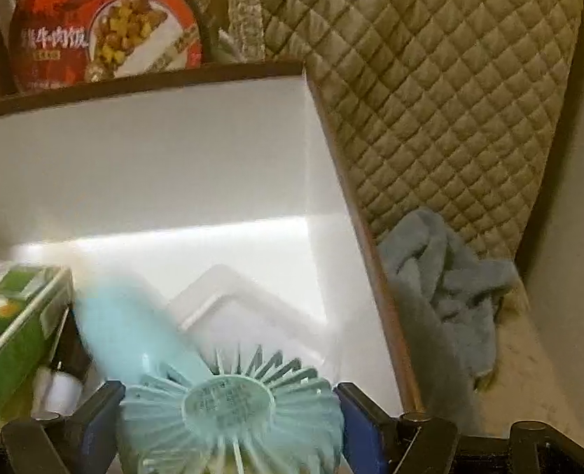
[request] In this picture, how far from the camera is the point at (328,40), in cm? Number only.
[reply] 49.6
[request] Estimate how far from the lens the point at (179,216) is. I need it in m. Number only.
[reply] 0.336
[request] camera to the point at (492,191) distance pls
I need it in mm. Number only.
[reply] 651
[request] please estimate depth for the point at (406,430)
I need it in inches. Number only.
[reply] 3.8
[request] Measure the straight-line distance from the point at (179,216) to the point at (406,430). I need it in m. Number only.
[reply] 0.263
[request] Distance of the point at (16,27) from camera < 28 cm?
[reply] no
